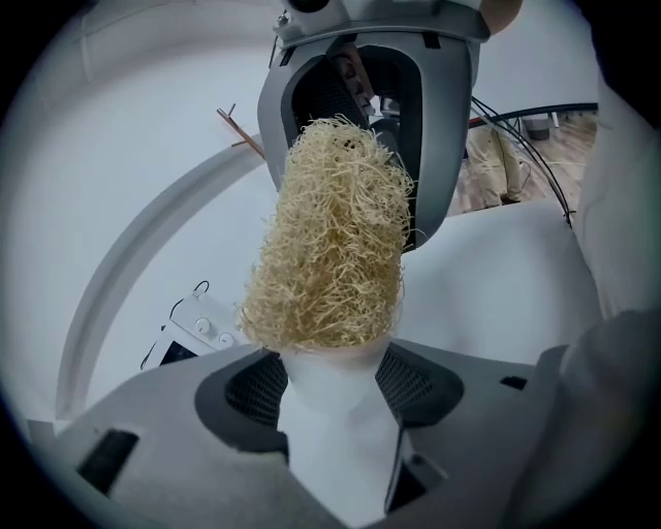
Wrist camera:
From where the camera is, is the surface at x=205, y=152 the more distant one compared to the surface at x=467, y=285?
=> Yes
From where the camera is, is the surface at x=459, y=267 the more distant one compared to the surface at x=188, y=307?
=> No
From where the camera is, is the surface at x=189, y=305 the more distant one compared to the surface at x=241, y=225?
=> No
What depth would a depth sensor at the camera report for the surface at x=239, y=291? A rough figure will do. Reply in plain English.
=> I'd estimate 32 in.
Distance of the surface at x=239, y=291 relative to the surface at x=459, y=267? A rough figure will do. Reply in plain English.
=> That's roughly 37 in.
